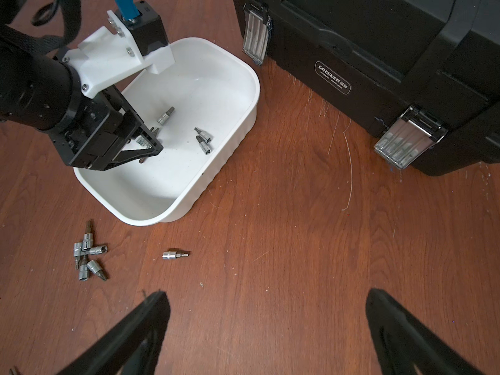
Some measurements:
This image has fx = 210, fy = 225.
Operator: Tell the distance of the fingers tips to the big black toolbox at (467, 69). A rough figure will do. Reply in plain English.
Robot: About 23cm straight-line.
Operator: What forward distance along the gripper's axis separates the fingertips from the white storage box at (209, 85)? A rough figure will do. Reply in plain English.
Robot: Estimated 33cm.
Operator: How far should the hand move laterally to line up with the white storage box? A rough figure will do. Reply in plain English.
Robot: That's 11cm left.
Operator: Relative to the claw's center line in the wrist camera, how far up or down is the white storage box? A rough figure will do. Reply in plain English.
Robot: A correction of 7cm up.
